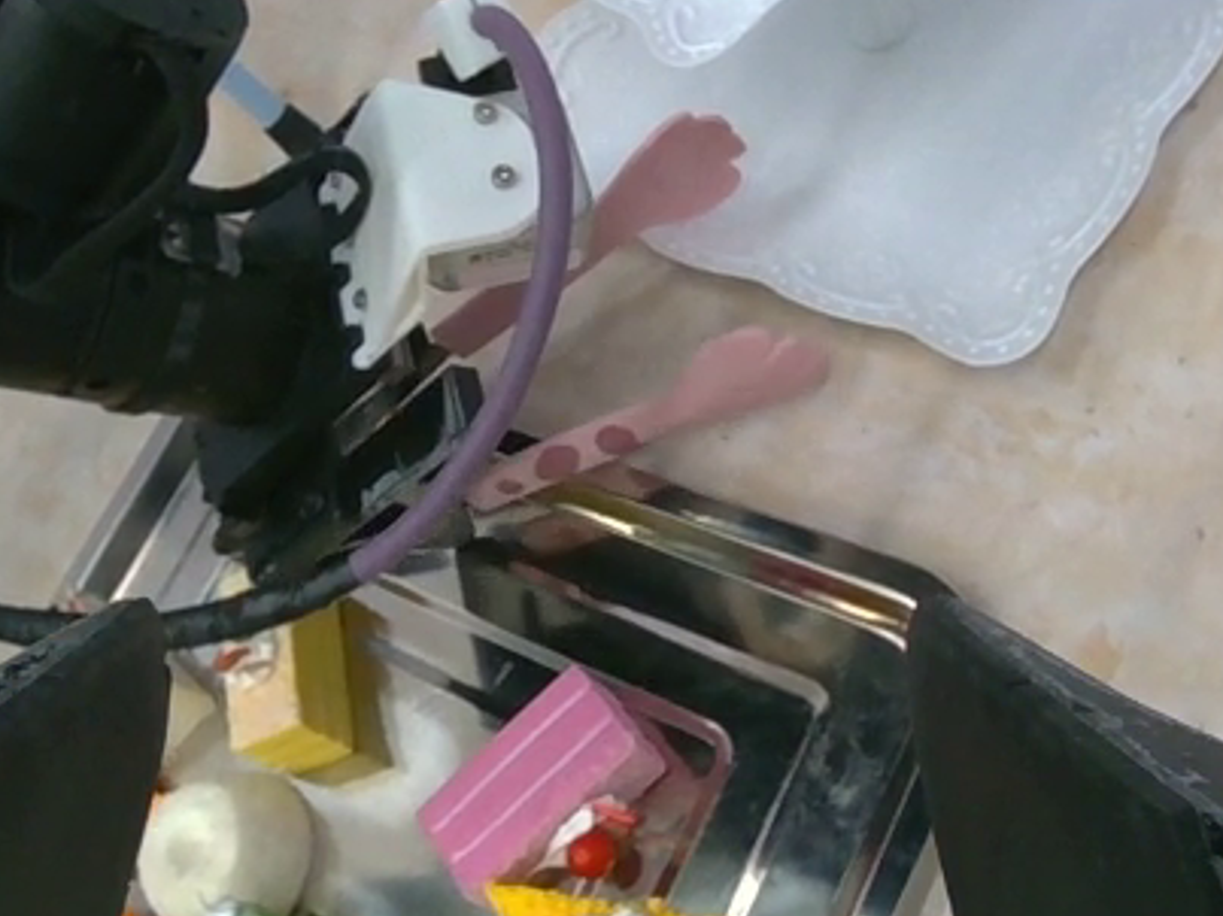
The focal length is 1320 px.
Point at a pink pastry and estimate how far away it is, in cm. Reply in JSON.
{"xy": [575, 756], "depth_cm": 37.0}
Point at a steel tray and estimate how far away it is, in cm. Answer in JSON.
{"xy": [735, 614], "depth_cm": 39.8}
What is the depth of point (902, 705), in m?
0.361
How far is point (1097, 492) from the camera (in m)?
0.368
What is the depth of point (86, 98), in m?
0.265
